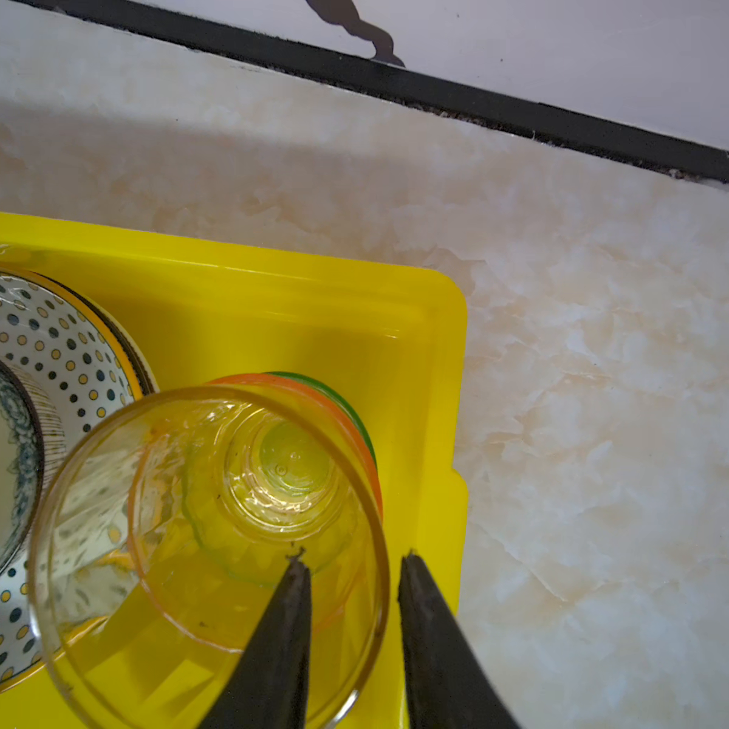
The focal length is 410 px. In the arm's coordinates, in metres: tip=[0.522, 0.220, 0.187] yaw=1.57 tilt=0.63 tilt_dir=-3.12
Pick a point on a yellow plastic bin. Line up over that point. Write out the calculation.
Yellow plastic bin: pixel (270, 327)
Spot straight below the gripper: (353, 476)
Error right in the picture ≈ -0.053 m
Error up in the picture ≈ 0.089 m
Picture right, in the arm's axes = (cos(yaw), sin(yaw)) = (cos(1.57), sin(1.57)) = (0.001, 1.000)
Picture up, in the arm's axes = (-sin(yaw), cos(yaw)) = (-1.000, 0.001)
Move = error right × picture right + error up × picture up = -0.053 × (0.001, 1.000) + 0.089 × (-1.000, 0.001) = (-0.089, -0.053) m
Target = tip + move = (0.522, 0.220) + (-0.089, -0.053) = (0.433, 0.167) m
Length of the move = √((-0.089)² + (-0.053)²) = 0.104 m
Lined up before moving (within 0.02 m)? 0.104 ≥ 0.02, so no
